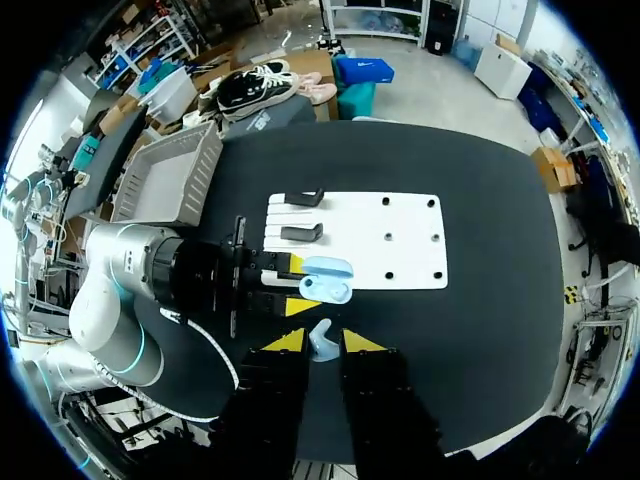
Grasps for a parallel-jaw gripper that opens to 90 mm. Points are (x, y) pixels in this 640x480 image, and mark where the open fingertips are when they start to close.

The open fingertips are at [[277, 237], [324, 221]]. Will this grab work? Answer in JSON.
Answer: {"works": true}

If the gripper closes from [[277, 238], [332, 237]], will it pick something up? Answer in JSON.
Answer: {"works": true}

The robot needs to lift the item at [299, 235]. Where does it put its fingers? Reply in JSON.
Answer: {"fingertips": [[277, 234], [332, 236]]}

